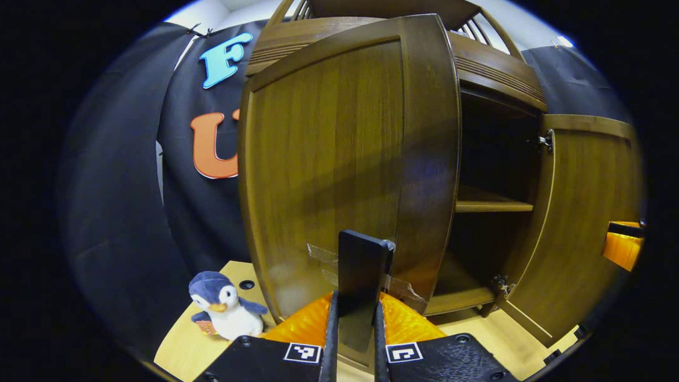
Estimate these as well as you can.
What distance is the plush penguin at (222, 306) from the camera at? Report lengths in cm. around 26 centimeters
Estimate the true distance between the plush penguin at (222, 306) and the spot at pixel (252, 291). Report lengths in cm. around 29 centimeters
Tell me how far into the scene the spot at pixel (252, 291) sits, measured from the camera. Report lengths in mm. around 518 millimeters
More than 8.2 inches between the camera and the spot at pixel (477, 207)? yes
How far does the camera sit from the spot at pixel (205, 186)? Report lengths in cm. around 63 centimeters
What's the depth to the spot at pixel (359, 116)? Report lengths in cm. around 14 centimeters
